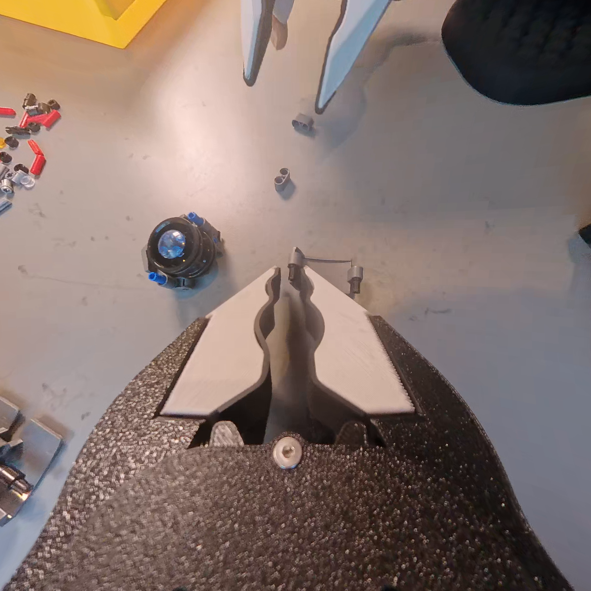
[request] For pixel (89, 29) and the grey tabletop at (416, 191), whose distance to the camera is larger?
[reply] pixel (89, 29)
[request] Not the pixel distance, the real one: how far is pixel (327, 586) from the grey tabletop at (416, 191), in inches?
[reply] 8
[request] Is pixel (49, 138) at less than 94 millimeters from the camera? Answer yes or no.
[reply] no
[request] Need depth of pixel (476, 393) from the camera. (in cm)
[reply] 14
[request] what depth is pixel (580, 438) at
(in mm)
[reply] 131
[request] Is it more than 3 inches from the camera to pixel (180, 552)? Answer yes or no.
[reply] no
